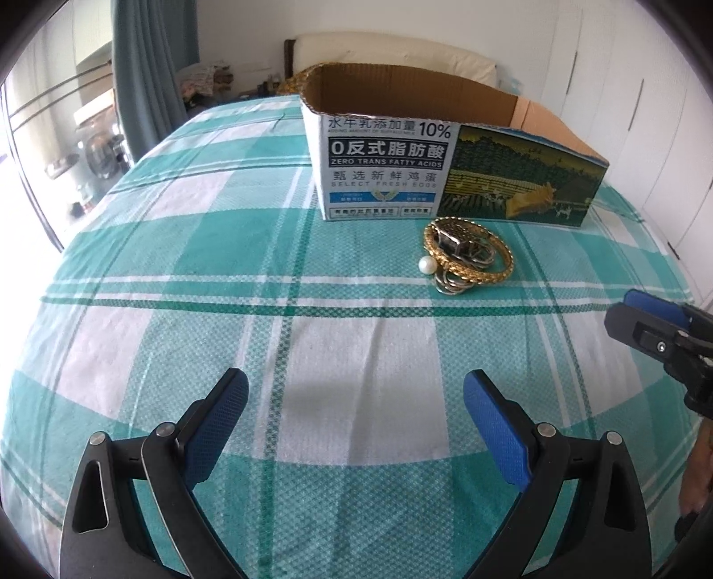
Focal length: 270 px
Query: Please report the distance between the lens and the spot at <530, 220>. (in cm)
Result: About 20.9 cm
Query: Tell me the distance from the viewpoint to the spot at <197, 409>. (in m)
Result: About 0.076 m
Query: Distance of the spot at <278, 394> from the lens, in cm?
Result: About 11.8 cm
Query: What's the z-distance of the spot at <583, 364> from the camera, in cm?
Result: About 12.7 cm
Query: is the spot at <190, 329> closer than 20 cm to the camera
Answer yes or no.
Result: Yes
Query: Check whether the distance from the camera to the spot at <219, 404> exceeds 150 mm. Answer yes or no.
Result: No
